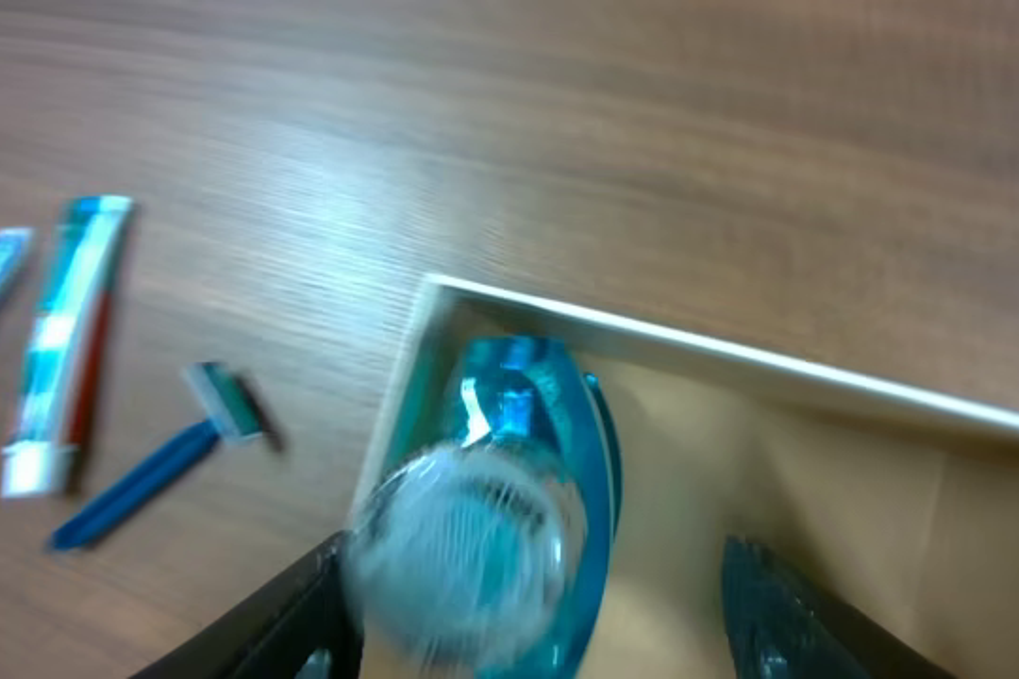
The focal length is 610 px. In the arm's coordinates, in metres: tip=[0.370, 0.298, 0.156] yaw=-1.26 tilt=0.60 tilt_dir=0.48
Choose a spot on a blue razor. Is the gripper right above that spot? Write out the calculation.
Blue razor: pixel (234, 421)
Going straight down, the gripper lands at: (557, 562)
Offset right in the picture: about -0.158 m
Offset up in the picture: about 0.025 m
Picture right, in the arm's axes = (cos(yaw), sin(yaw)) = (cos(-1.26), sin(-1.26)) = (0.306, -0.952)
Picture up, in the arm's axes = (-sin(yaw), cos(yaw)) = (0.952, 0.306)
Move = offset right * picture right + offset up * picture up = -0.158 * (0.306, -0.952) + 0.025 * (0.952, 0.306) = (-0.025, 0.158) m
Target = tip + move = (0.370, 0.298) + (-0.025, 0.158) = (0.345, 0.456) m
Length of the move = sqrt((-0.025)^2 + 0.158^2) = 0.160 m
Lined up (within 0.02 m)? 0.160 >= 0.02, so no
